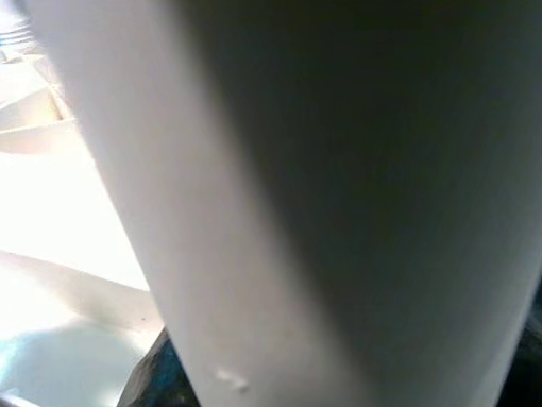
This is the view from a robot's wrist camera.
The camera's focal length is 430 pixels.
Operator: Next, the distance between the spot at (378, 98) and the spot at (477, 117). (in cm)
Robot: Straight line: 2.0 cm.
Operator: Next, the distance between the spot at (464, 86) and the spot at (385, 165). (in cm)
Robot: Straight line: 1.6 cm.
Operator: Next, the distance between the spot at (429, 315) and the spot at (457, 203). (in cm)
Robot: Straight line: 1.6 cm.
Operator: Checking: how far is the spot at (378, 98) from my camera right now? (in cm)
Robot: Around 4.7 cm.
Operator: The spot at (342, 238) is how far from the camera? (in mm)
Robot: About 53 mm.
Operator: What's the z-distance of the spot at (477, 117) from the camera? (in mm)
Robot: Roughly 58 mm.
